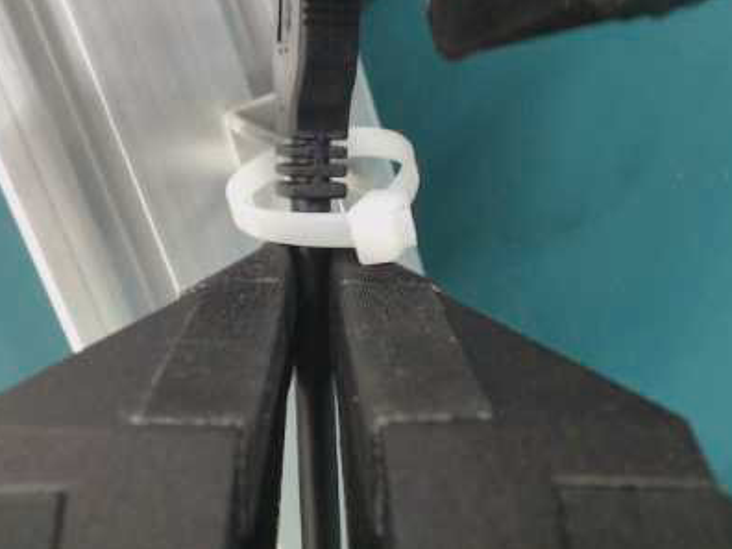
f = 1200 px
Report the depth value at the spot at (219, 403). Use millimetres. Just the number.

90

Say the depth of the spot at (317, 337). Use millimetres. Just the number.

154

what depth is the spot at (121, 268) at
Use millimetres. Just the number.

199

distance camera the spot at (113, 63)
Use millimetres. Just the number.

188

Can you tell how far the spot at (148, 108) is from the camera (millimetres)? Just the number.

191

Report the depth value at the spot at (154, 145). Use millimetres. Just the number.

193

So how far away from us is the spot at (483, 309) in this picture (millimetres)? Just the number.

249

